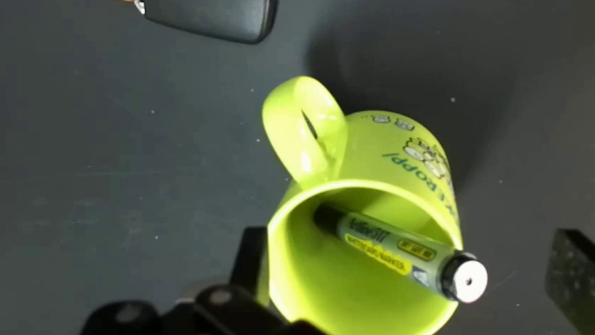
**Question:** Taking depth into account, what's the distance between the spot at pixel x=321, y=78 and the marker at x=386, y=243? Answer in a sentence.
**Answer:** It's about 107 millimeters.

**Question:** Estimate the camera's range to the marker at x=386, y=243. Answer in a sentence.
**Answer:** Its depth is about 221 millimeters.

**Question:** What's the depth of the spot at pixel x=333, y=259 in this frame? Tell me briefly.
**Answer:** 270 millimeters from the camera.

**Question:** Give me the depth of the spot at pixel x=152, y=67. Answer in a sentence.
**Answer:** That's 304 millimeters.

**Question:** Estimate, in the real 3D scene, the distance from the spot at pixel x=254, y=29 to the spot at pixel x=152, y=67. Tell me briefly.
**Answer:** approx 72 millimeters

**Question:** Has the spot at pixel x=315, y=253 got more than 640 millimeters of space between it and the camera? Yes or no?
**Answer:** No

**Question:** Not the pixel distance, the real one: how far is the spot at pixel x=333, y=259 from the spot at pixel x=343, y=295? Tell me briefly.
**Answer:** Looks like 26 millimeters.

